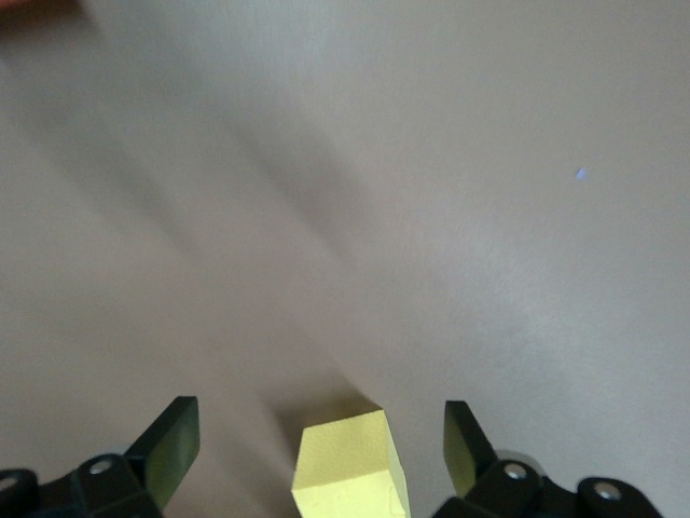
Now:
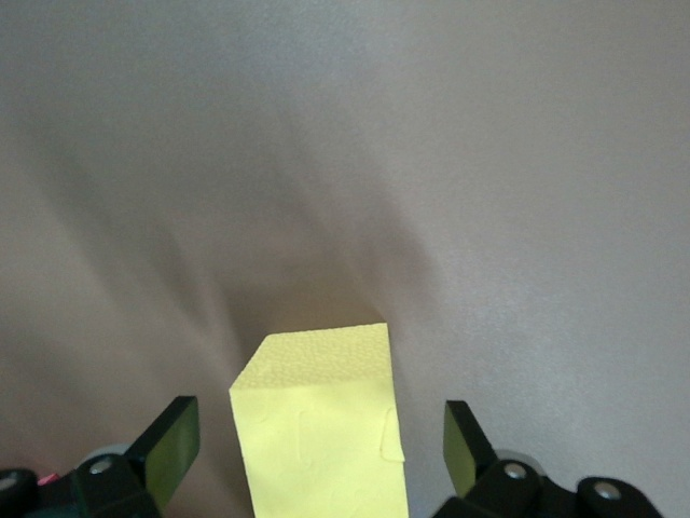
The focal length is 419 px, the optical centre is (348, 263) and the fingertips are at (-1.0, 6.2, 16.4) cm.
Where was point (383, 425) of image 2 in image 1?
[389, 496]
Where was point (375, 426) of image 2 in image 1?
[384, 498]
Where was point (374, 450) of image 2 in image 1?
[386, 511]
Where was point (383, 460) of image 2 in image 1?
[392, 516]
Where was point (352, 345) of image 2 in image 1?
[362, 437]
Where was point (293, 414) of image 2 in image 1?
[333, 498]
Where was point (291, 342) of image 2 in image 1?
[322, 437]
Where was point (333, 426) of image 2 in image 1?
[359, 502]
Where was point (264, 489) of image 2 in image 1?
out of view
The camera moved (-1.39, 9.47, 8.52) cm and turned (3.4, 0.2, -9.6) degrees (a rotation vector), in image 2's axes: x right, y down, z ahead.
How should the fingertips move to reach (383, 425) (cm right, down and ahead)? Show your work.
Match in image 1: (389, 496)
Lens distortion: small
Without the rotation = (389, 496) rotated by (-3.4, -0.2, 9.6) degrees = (346, 533)
Parallax in y = 533 - 425 = 108 px
Pixels from centre = 533 - 263 = 270 px
Depth = (focal length · move down - pixels from centre · move ahead) / parallax = (419 · 9.47 - 270 · 8.52) / 108 = (3967.93 - 2300.4) / 108 = 1667.53 / 108 = 15.4 cm
Right of the camera = (x - centre x) · depth / focal length = (383 - 348) · 15.4 / 419 = 1.3 cm
Down from the camera = (y - centre y) · depth / focal length = (425 - 263) · 15.4 / 419 = 6.0 cm
From the fingertips = (right, down, depth) - fingertips = (1.3, 6.0, 15.4) - (-1.0, 6.2, 16.4) = (2.3, -0.2, -1.0) cm
Would closing now pinch that exact spot? maybe
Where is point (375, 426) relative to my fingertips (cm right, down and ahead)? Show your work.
Match in image 1: (384, 498)
Lens distortion: small
Without the rotation = (384, 498) rotated by (-3.4, -0.2, 9.6) degrees = (341, 534)
Parallax in y = 534 - 426 = 108 px
Pixels from centre = 534 - 263 = 271 px
Depth = (focal length · move down - pixels from centre · move ahead) / parallax = (419 · 9.47 - 271 · 8.52) / 108 = (3967.93 - 2308.92) / 108 = 1659.01 / 108 = 15.4 cm
Right of the camera = (x - centre x) · depth / focal length = (375 - 348) · 15.4 / 419 = 1.0 cm
Down from the camera = (y - centre y) · depth / focal length = (426 - 263) · 15.4 / 419 = 6.0 cm
From the fingertips = (right, down, depth) - fingertips = (1.0, 6.0, 15.4) - (-1.0, 6.2, 16.4) = (2.0, -0.2, -1.0) cm
Would closing now pinch that exact spot? maybe
